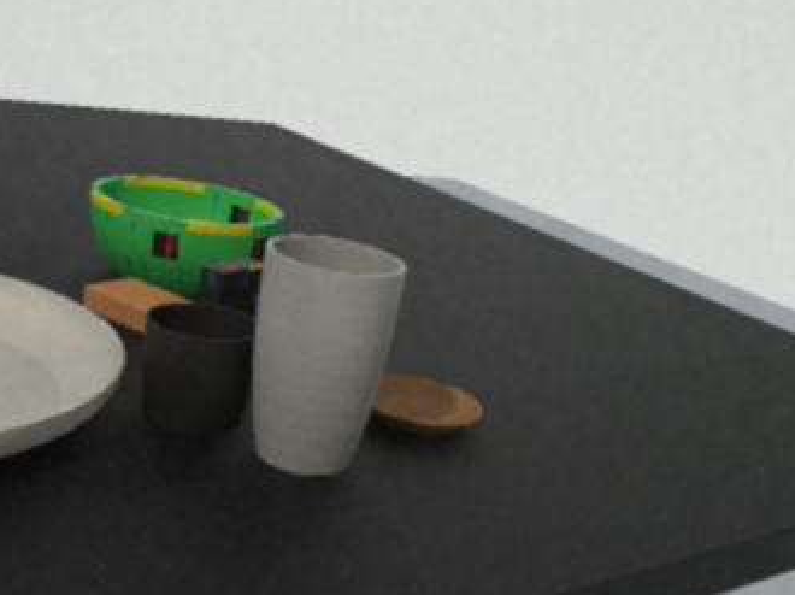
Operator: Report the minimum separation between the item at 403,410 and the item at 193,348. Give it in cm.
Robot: Approximately 6.3 cm
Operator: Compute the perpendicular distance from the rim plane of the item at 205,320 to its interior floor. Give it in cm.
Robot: Approximately 4.7 cm
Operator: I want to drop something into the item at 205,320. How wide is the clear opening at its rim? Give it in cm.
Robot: Approximately 5.5 cm
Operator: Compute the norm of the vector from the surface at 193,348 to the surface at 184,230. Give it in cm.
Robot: Approximately 21.3 cm
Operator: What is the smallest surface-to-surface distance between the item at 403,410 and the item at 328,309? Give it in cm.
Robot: Approximately 3.3 cm
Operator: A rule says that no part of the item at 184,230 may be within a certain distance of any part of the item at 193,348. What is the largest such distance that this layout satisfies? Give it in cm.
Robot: Approximately 15.6 cm
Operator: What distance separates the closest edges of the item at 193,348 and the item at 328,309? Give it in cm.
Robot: Approximately 0.5 cm
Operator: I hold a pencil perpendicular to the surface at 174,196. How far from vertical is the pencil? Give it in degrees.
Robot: Approximately 85 degrees
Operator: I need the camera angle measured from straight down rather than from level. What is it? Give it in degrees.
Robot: Approximately 75 degrees
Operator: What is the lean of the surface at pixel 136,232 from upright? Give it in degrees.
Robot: Approximately 7 degrees
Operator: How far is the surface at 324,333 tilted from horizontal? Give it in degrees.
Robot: Approximately 88 degrees
